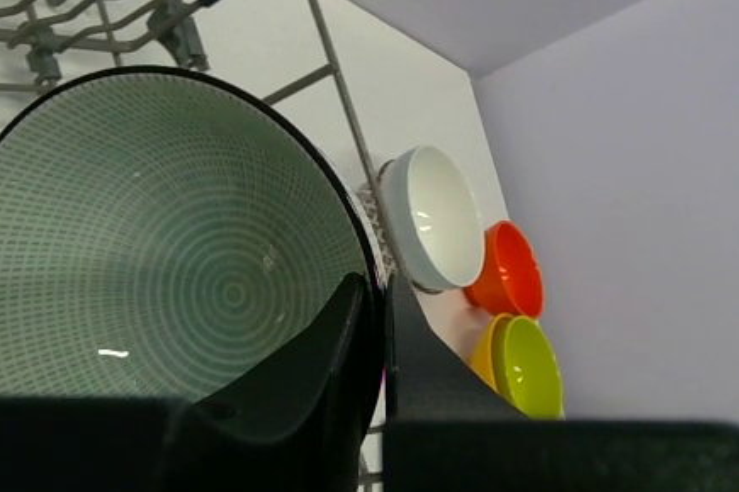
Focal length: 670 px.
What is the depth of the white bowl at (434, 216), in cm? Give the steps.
True size ~ 11.2 cm
Opposite edges: (411, 151), (456, 288)
Size in the image = sqrt((456 - 411)**2 + (288 - 151)**2) = 144 px
Distance = focal length * true size / size in the image = 670 * 11.2 / 144 = 52.1 cm
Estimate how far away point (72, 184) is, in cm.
16.5
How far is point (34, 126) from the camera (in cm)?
15.5
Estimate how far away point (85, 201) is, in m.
0.17
